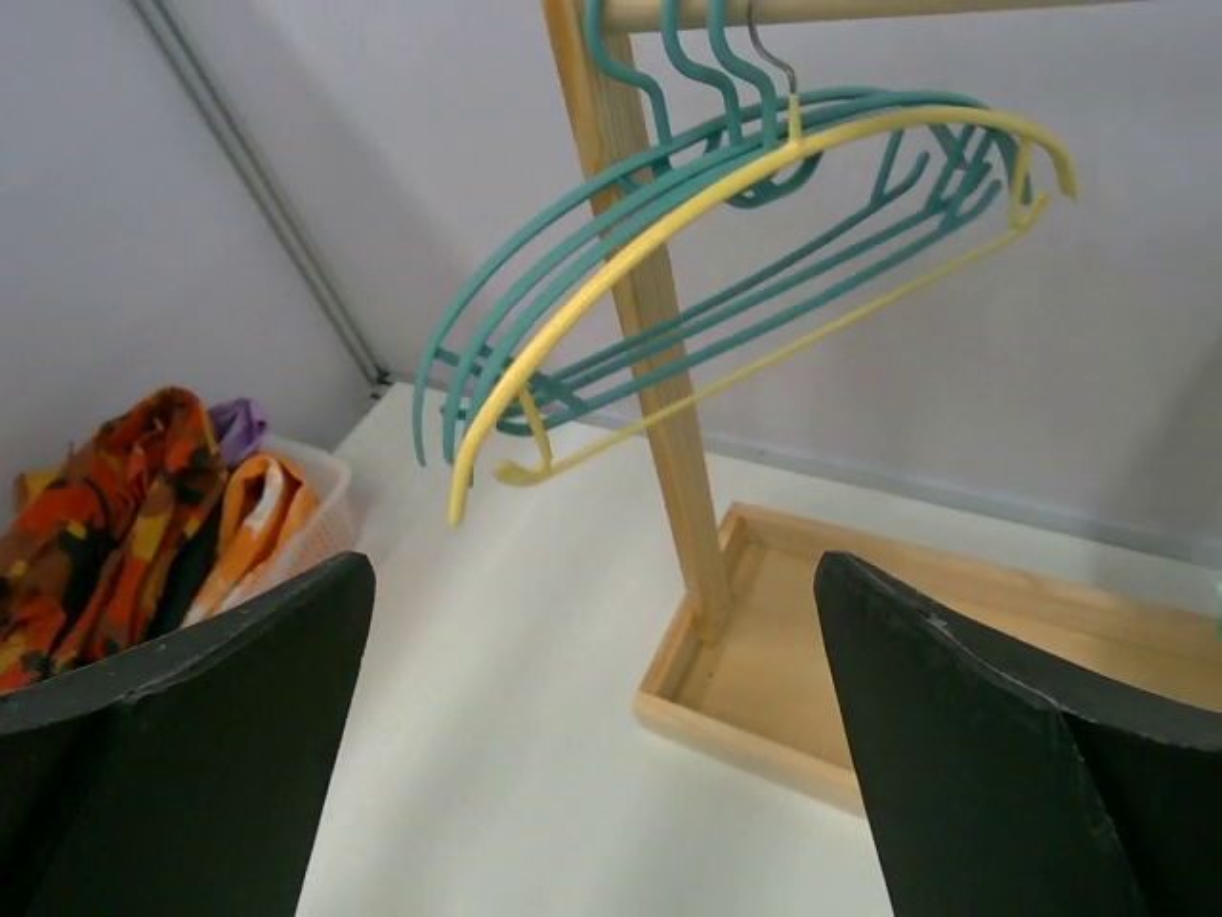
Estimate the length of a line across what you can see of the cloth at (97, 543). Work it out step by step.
True size ≈ 14.4 cm
Endpoints: (27, 504), (166, 581)
Size in the image = √((166 - 27)² + (581 - 504)²) = 159 px
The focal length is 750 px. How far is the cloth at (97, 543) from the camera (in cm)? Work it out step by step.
Distance = focal length · true size / size in the image = 750 · 14.4 / 159 = 67.9 cm
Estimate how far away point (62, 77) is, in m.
0.74
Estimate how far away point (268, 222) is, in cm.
96.3
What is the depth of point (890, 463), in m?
0.80
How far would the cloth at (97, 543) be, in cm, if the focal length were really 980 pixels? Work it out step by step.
Distance = focal length · true size / size in the image = 980 · 14.4 / 159 = 88.8 cm
